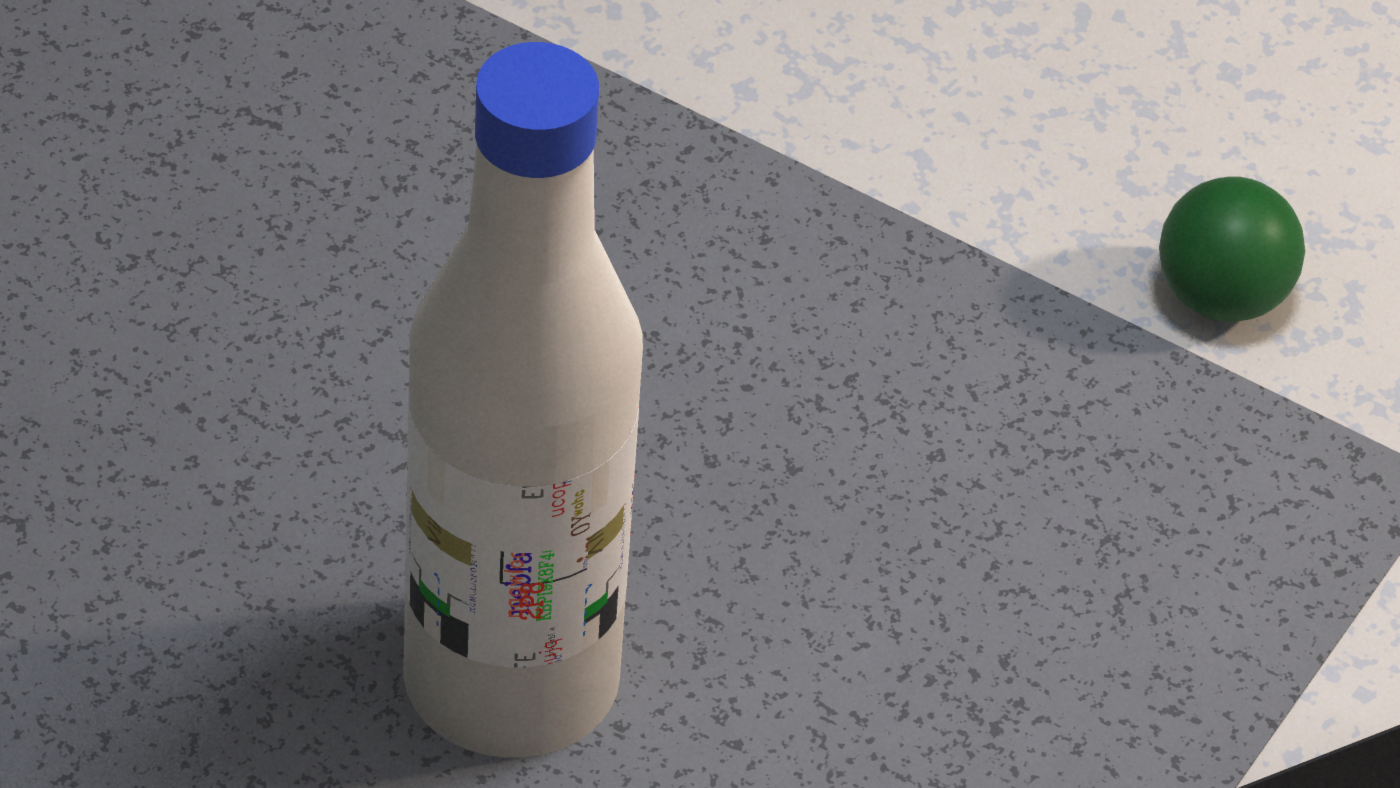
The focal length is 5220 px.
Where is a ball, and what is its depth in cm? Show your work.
Position in the image: (1232, 249)
Endpoints: (1160, 259), (1303, 238)
Apparent size = sqrt((1303 - 1160)**2 + (259 - 238)**2) = 145 px
Real size ~ 4.2 cm
Distance = focal length * real size / apparent size = 5220 * 4.2 / 145 = 151.2 cm
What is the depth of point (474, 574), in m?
1.368
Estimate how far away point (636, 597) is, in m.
1.464
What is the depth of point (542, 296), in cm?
130.3
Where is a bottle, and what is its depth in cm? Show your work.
Position in the image: (522, 432)
Endpoints: (408, 396), (638, 403)
Apparent size = sqrt((638 - 408)**2 + (403 - 396)**2) = 230 px
Real size ~ 5.9 cm
Distance = focal length * real size / apparent size = 5220 * 5.9 / 230 = 133.9 cm
